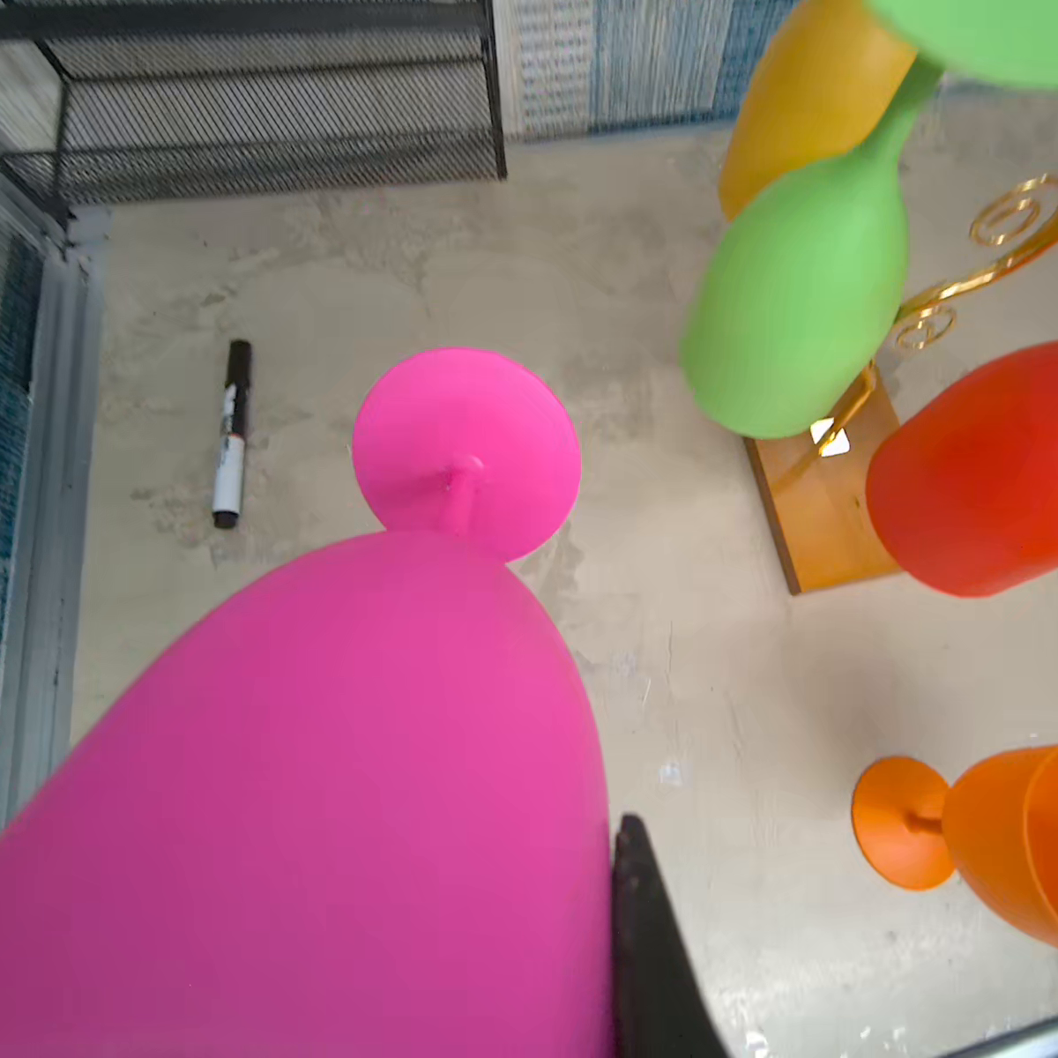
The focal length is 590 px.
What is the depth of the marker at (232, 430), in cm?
45.3
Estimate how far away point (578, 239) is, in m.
0.536
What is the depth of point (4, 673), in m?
0.432
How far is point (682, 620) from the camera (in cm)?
42.6
